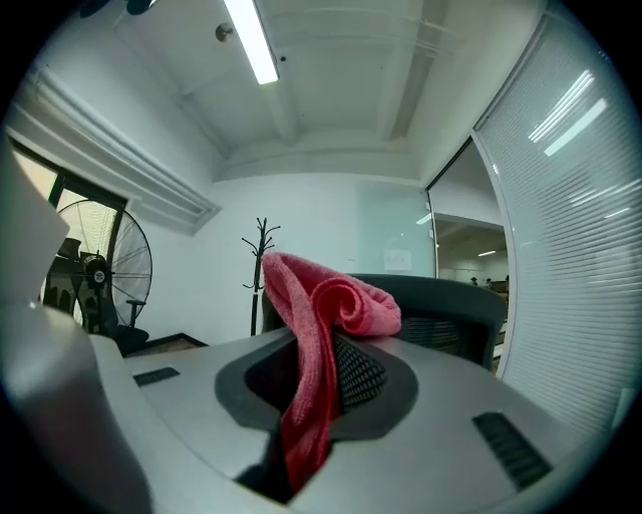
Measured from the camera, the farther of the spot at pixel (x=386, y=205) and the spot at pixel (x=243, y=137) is the spot at pixel (x=243, y=137).
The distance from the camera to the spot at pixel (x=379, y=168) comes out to 1.78 meters.
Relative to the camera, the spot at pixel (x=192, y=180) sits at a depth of 1.68 meters.
